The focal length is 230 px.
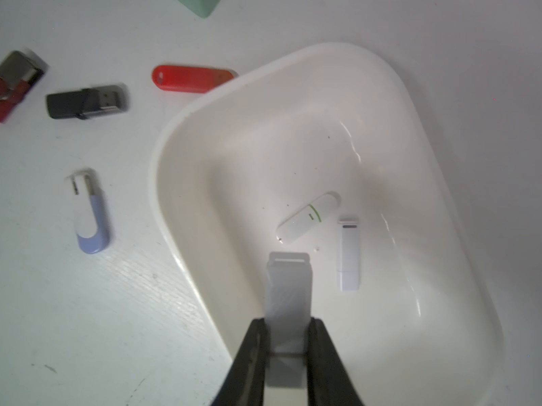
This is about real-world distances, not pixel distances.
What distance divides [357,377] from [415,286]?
9.3 cm

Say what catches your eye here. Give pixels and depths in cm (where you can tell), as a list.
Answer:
- storage box (173, 141)
- pale grey flash drive (289, 285): 8.7 cm

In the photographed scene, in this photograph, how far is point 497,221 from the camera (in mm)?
206

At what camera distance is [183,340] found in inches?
7.78

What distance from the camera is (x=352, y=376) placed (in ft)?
0.672

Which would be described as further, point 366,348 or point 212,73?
point 366,348

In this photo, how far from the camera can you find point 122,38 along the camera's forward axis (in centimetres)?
18.6

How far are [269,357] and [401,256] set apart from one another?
168 mm

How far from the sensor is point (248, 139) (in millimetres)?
192

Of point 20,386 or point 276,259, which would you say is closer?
point 276,259

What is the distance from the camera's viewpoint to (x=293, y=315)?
0.086 m

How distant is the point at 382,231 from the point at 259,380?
0.553 feet

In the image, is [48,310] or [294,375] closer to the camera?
[294,375]

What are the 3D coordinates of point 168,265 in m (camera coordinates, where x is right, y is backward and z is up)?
(-0.085, -0.194, -0.048)

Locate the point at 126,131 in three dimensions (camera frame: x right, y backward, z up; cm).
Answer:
(-11.6, -18.9, 5.4)

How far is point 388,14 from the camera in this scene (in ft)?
0.642

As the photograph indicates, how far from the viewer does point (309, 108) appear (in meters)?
0.194

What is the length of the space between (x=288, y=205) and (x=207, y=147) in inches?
3.21
